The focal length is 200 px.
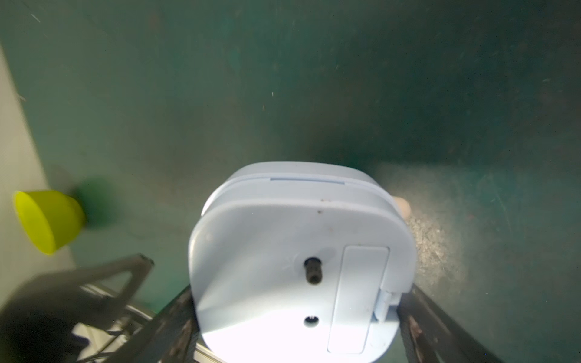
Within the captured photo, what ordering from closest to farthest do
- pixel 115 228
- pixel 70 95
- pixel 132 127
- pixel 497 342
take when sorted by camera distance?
pixel 497 342 < pixel 132 127 < pixel 70 95 < pixel 115 228

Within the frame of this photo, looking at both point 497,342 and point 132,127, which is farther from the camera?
point 132,127

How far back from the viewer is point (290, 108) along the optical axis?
178 mm

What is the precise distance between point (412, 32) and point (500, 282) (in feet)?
0.57

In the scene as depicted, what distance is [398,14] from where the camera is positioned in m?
0.13

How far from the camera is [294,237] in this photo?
74 millimetres

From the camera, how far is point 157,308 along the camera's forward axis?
373 millimetres

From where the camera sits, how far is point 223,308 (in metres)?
0.09

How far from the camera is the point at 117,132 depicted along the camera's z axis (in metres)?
0.29

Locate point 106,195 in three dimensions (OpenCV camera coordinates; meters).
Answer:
(-0.325, 0.028, 0.350)

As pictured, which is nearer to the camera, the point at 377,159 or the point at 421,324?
the point at 421,324

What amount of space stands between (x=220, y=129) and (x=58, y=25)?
30.8 centimetres

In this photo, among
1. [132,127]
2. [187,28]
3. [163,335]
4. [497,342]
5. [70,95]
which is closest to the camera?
[163,335]

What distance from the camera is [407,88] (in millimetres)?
141

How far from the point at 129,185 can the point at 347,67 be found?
13.54 inches

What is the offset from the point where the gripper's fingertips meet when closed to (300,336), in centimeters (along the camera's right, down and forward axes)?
(0.2, 1.3, -0.7)

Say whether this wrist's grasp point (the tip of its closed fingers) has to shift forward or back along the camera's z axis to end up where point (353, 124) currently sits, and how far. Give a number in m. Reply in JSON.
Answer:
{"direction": "forward", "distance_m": 0.065}

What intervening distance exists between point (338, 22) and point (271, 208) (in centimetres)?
14.5

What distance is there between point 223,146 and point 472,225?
224 mm

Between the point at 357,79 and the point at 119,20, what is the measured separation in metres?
0.28

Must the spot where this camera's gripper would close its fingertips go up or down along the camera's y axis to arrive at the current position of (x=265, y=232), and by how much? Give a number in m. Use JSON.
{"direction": "up", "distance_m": 0.032}

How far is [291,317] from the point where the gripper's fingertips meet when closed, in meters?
0.01

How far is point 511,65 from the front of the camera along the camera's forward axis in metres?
0.12

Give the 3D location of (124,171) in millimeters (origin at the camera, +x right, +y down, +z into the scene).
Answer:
(-259, -10, 308)

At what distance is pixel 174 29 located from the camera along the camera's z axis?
0.21 metres

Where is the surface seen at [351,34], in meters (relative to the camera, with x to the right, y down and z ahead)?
(0.041, -0.096, 0.147)

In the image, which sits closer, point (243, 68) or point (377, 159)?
point (377, 159)
